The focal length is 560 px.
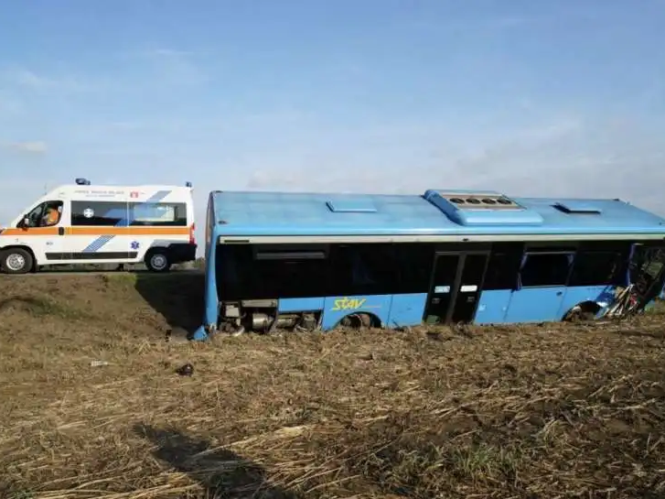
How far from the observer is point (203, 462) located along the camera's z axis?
4981mm

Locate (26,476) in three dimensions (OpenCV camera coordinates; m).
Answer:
(-2.57, 1.90, 4.72)

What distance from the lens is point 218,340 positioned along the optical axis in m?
10.3

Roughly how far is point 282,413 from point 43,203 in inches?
548

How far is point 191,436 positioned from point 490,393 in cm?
361

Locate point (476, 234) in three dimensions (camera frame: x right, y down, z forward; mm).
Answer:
(3082, -314, 12068)

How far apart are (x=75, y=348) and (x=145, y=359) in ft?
5.62

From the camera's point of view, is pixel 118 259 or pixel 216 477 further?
pixel 118 259

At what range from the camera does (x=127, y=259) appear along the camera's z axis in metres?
17.6

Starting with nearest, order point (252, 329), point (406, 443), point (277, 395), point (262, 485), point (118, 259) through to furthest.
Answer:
1. point (262, 485)
2. point (406, 443)
3. point (277, 395)
4. point (252, 329)
5. point (118, 259)

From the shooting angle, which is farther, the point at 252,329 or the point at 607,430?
the point at 252,329

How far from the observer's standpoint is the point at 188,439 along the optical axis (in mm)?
5532

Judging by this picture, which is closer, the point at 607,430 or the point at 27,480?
the point at 27,480

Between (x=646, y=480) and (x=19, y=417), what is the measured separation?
20.5 feet

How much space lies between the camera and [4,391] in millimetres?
7081

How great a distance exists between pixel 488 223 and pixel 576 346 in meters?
3.41

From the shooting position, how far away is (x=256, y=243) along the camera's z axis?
1067 cm

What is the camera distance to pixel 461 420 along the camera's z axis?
6.06 meters

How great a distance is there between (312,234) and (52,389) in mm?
5396

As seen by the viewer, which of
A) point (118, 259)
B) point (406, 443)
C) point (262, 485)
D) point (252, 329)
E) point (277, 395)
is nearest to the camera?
point (262, 485)

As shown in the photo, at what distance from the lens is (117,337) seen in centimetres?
1096

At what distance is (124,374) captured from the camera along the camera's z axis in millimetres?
8010

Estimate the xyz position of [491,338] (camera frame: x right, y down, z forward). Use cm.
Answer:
(304, 169, 1073)
